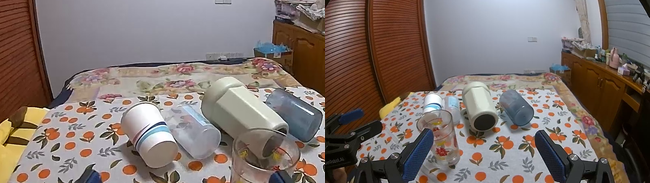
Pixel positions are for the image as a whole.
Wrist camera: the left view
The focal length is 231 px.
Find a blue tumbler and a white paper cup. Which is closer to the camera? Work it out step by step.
Blue tumbler: at (295, 113), depth ≈ 36.4 cm
White paper cup: at (149, 134), depth ≈ 30.9 cm
Comparison: 30.9 < 36.4
Closer: white paper cup
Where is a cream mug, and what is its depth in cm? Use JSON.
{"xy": [241, 112], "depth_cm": 33.5}
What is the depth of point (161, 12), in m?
2.035
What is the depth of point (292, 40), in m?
1.964
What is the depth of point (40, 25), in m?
1.827
